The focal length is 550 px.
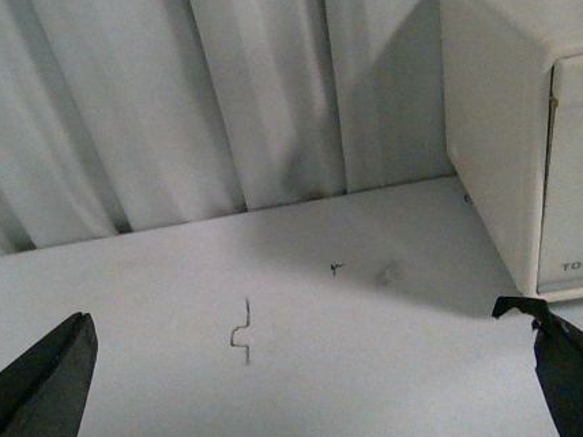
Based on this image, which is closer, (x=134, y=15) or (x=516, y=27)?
(x=516, y=27)

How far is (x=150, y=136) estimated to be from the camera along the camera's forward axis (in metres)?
0.519

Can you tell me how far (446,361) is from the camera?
0.397 m

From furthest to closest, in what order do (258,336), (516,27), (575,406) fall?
(258,336)
(516,27)
(575,406)

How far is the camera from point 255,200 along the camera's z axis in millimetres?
577

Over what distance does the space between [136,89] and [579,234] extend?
37.3 cm

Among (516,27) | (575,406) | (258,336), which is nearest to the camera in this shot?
(575,406)

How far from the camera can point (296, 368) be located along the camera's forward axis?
0.416 meters

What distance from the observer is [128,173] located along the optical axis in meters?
0.542

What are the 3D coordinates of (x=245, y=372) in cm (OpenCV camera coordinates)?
(-3.6, 11.8, 41.9)

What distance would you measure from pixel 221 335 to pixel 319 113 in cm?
22.5

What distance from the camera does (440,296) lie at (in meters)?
0.447

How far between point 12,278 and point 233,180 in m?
0.258

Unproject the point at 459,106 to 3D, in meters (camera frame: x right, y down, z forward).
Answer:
(0.140, -0.093, 0.460)

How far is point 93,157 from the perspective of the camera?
545mm

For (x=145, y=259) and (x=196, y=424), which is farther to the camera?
(x=145, y=259)

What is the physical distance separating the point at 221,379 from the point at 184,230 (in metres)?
0.204

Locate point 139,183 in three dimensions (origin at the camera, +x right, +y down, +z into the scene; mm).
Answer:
(-157, -37, 551)

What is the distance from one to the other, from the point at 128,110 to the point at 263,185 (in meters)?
0.156

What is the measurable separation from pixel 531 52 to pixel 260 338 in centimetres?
28.3

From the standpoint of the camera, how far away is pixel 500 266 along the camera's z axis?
1.504 feet

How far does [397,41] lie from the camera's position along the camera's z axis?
47.7cm

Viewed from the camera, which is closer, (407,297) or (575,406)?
(575,406)
